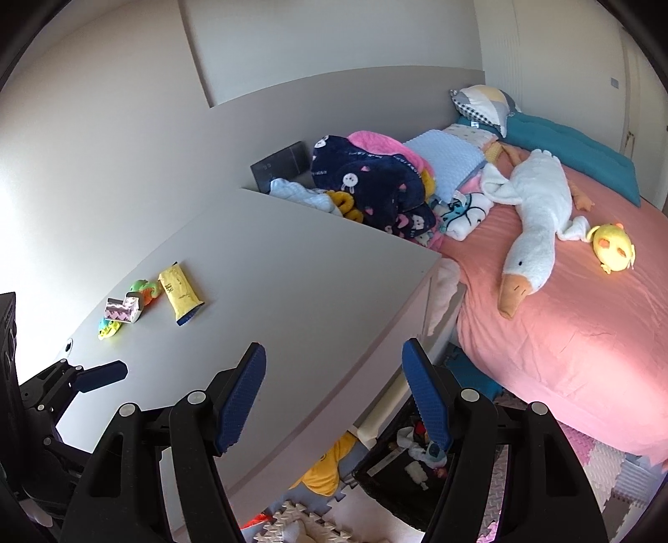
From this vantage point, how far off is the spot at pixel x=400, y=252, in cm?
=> The spot at pixel x=400, y=252 sits about 31.5 centimetres away.
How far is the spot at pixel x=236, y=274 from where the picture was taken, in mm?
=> Approximately 348 millimetres.
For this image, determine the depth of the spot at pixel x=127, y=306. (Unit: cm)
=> Estimated at 31.2 centimetres.
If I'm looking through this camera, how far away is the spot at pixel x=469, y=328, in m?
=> It's about 0.700 metres away.
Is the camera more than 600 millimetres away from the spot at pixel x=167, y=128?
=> no
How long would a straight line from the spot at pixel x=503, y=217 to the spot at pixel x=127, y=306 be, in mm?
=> About 1028 millimetres.
